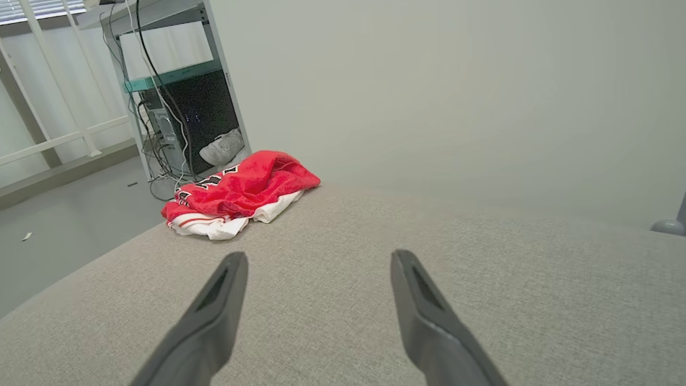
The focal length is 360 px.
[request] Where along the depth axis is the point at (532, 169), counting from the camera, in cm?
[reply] 62.4 centimetres
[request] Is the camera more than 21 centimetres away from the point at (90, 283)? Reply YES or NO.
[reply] YES
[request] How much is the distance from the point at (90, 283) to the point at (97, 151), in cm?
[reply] 235.7 centimetres
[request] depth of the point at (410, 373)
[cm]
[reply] 21.8 centimetres
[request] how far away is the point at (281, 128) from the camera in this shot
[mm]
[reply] 939 millimetres
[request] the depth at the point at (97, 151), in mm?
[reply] 2259 millimetres
